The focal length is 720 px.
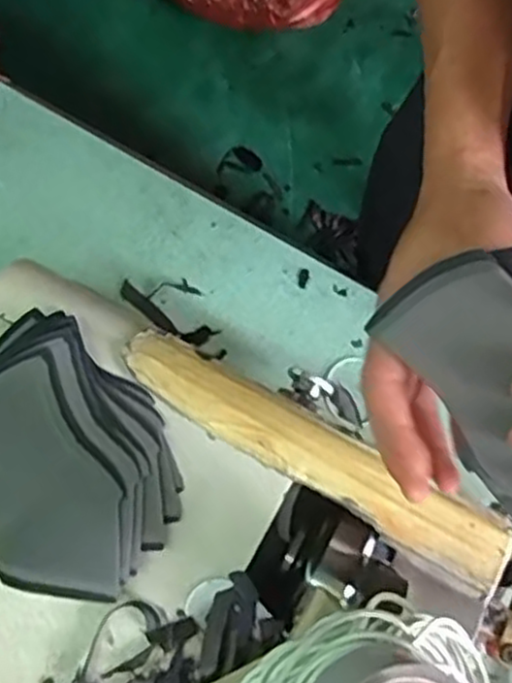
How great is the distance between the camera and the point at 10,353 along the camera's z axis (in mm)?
411

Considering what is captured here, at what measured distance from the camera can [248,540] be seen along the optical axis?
403 mm

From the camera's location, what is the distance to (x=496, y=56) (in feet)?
1.166

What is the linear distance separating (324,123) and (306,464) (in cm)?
112.7

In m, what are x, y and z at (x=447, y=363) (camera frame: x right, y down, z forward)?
(0.085, 0.009, 0.323)

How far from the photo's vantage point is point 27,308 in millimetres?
435

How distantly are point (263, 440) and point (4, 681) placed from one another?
0.603 feet

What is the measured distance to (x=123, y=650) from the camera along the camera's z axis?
0.389m

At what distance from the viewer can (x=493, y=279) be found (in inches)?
11.44

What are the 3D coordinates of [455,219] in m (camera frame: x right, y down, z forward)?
(0.095, -0.058, 0.343)

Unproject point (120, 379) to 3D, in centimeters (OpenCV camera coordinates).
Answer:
(-7.9, 2.2, 42.2)

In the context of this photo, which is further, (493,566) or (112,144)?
(112,144)

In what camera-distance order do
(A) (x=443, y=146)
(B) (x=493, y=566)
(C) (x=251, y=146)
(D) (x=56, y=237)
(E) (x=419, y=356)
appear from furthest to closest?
1. (C) (x=251, y=146)
2. (D) (x=56, y=237)
3. (B) (x=493, y=566)
4. (A) (x=443, y=146)
5. (E) (x=419, y=356)

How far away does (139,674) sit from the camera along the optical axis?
1.266ft

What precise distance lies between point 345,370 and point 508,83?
25.6 centimetres

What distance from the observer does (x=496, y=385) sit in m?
0.317

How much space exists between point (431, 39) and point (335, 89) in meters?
1.112

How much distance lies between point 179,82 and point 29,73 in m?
0.311

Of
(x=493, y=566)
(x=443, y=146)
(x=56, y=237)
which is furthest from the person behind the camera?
(x=56, y=237)

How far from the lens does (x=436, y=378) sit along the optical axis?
0.328 meters

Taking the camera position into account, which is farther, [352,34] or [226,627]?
[352,34]

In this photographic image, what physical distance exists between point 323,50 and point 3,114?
0.982 m

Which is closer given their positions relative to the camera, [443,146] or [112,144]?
[443,146]
